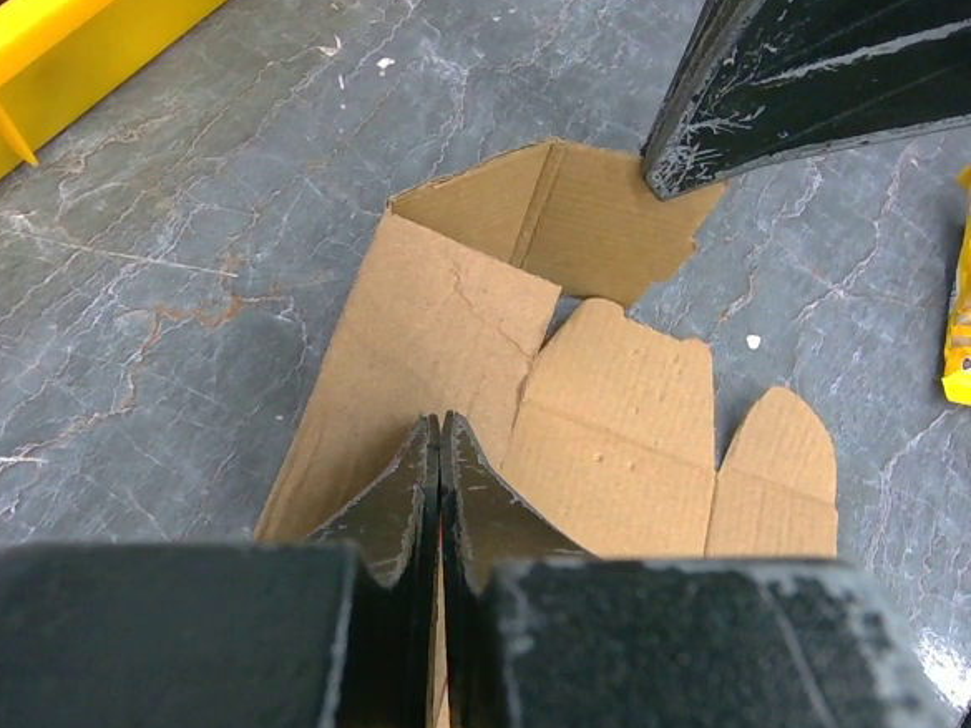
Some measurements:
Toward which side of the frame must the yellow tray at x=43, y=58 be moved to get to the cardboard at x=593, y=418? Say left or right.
right
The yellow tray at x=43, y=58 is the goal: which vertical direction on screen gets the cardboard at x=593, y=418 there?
up
